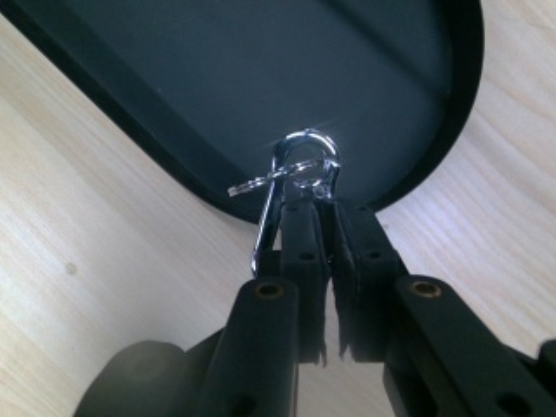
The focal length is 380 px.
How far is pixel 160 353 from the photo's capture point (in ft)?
0.200

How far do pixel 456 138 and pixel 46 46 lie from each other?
201 millimetres

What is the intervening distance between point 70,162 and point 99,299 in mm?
72

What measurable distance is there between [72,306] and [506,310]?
225mm

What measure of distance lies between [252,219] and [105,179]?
0.255 feet

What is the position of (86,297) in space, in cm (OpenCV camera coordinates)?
(-9.9, 4.6, 19.7)

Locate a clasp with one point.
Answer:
(296,174)

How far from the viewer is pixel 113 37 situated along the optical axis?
0.189m

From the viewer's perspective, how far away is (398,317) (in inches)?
2.81

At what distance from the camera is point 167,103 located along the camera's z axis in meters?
0.190

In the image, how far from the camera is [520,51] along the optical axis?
0.599 ft

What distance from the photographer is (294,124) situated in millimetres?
188

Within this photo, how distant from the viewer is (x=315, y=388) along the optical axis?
195 millimetres

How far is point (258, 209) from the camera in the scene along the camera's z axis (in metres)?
0.191

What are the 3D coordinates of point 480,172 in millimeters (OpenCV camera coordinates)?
(102, -18, 187)
